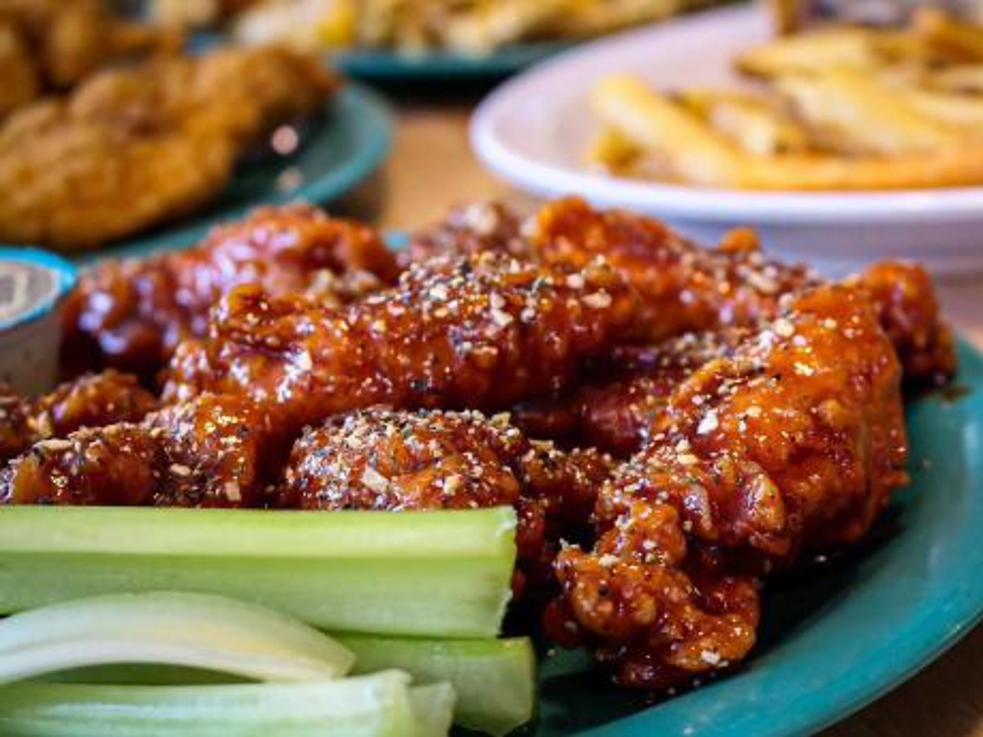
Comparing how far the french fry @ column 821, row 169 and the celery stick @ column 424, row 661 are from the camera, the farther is the french fry.
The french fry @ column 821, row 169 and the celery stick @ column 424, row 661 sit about 201 millimetres from each other.
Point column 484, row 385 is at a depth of 345 millimetres.
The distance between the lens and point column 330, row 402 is 341 millimetres.
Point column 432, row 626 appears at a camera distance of 305 millimetres.
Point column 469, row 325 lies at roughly 344 millimetres from the camera.
